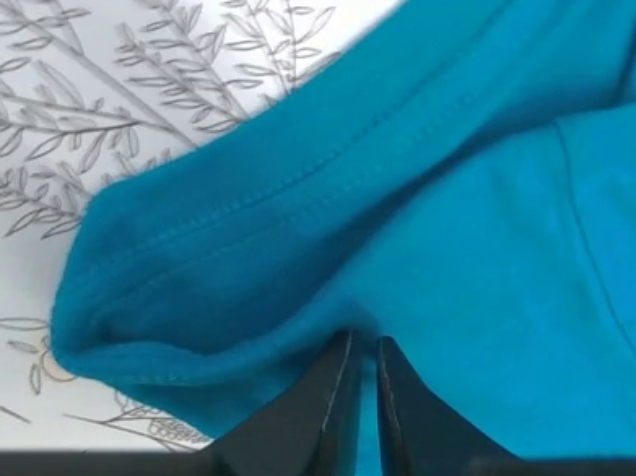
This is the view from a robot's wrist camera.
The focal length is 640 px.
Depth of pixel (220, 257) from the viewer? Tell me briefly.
The depth is 13.3 centimetres.
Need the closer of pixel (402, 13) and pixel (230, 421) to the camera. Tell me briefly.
It's pixel (402, 13).
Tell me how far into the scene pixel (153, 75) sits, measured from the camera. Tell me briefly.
The camera is 12.2 centimetres from pixel (153, 75).
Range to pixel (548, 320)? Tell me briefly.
15.2 centimetres or so.
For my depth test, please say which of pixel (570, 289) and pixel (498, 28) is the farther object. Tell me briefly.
My answer is pixel (570, 289).
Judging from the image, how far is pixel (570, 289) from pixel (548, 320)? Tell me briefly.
Close to 0.9 centimetres.
